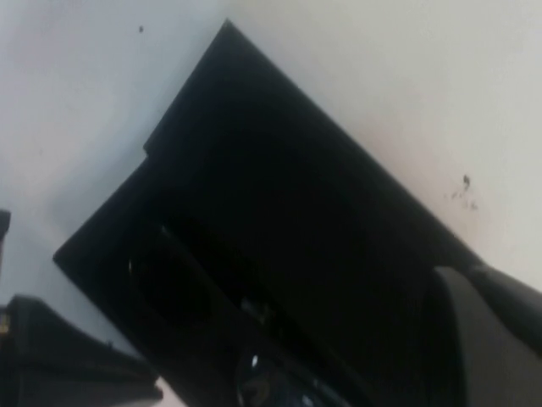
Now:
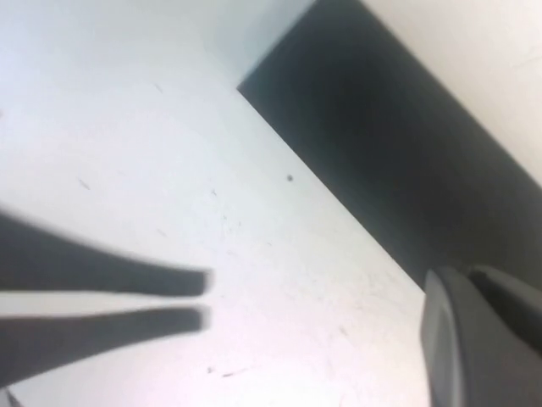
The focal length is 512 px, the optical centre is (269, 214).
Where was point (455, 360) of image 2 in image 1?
on the gripper
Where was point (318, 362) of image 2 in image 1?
out of view
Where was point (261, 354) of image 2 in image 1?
out of view
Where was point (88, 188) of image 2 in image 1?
out of view
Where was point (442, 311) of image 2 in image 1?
on the gripper
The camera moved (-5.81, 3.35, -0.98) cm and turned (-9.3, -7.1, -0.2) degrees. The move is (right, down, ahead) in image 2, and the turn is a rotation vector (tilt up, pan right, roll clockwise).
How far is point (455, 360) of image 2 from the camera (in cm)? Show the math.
Same point in image 1: it moves with the camera, so can't triangulate
Depth by eye ~ 9.3 cm
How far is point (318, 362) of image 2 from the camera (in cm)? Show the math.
Same point in image 1: out of view, so can't triangulate
Depth by eye ~ 29.7 cm
